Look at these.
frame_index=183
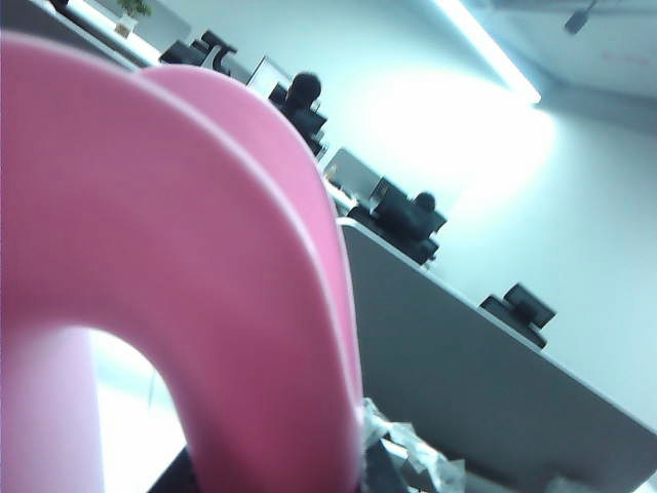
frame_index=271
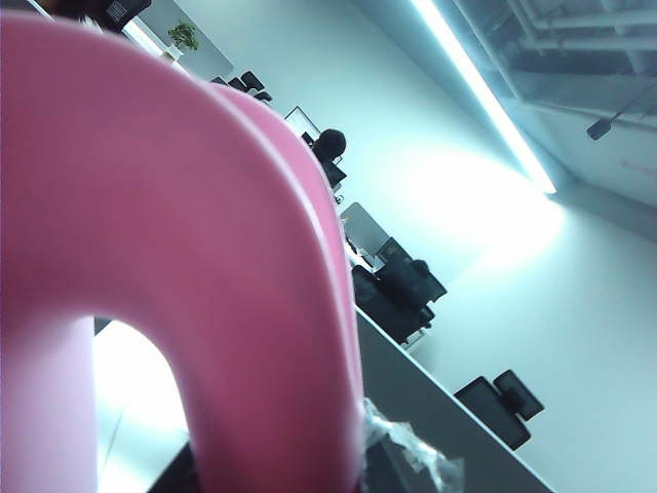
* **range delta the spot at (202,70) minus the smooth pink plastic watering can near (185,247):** 3.63 m
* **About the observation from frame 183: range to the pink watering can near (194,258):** 0.07 m
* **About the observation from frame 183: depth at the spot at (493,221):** 3.58 m
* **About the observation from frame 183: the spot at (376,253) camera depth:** 0.74 m
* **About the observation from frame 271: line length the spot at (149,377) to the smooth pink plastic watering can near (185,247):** 0.80 m
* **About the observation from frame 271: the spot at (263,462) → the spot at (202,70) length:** 4.02 m
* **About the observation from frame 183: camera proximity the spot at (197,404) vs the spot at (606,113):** the spot at (197,404)
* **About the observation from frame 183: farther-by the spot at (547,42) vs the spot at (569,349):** 0.79 m
